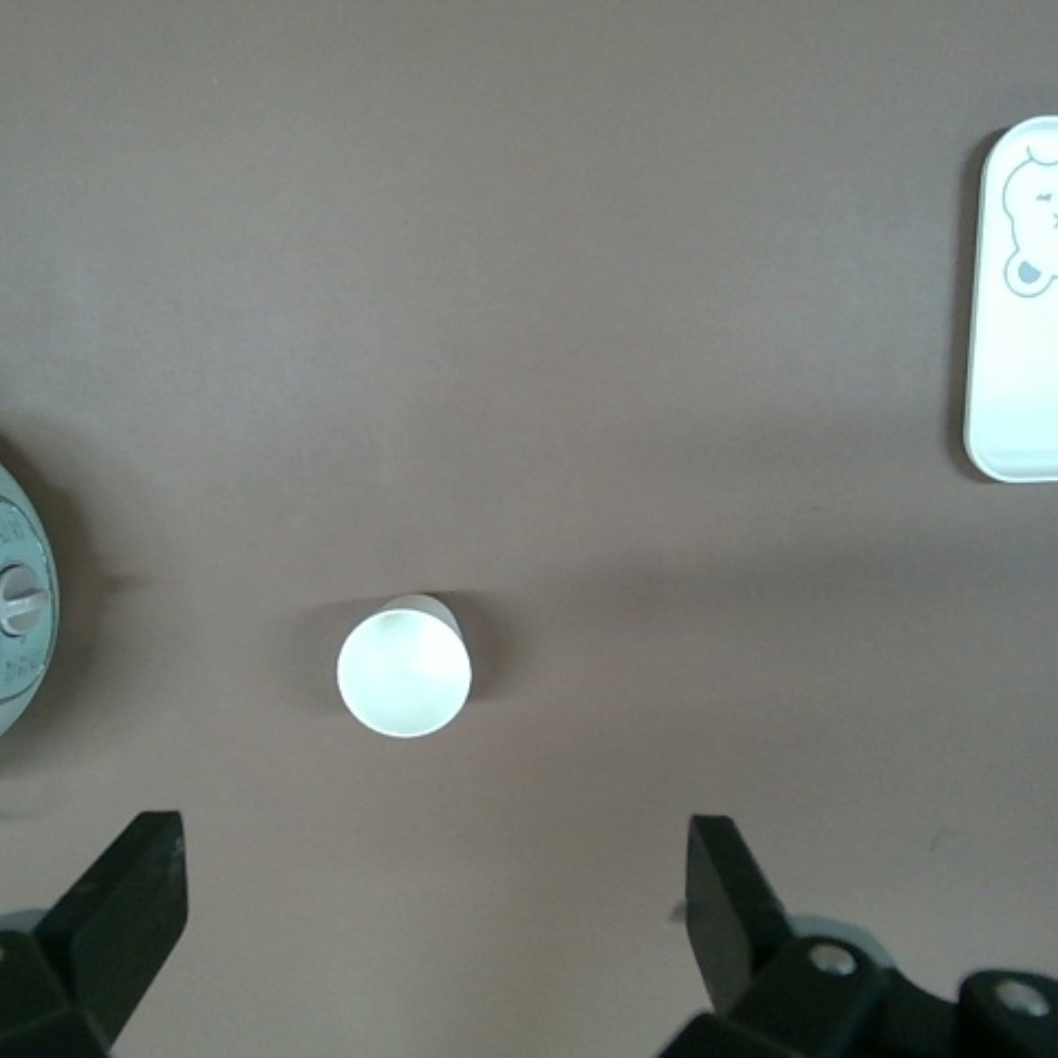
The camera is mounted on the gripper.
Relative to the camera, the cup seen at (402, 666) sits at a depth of 0.492 m.
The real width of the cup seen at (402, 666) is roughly 0.078 m.
